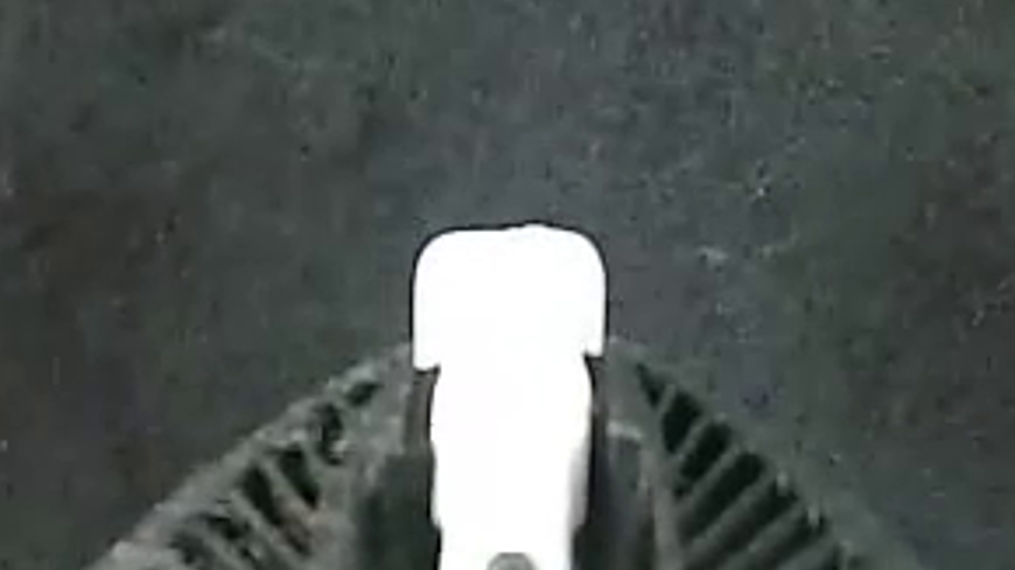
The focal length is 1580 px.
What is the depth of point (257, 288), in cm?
19.5
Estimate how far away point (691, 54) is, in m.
0.20
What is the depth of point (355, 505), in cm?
11.0
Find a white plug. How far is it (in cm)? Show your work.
Location: (509, 431)
Edge pixels: (429, 443), (594, 436)
Size in the image = sqrt((594 - 429)^2 + (443 - 436)^2) = 165 px
Actual size: about 1.3 cm
Depth = focal length * actual size / size in the image = 1580 * 1.3 / 165 = 12.4 cm
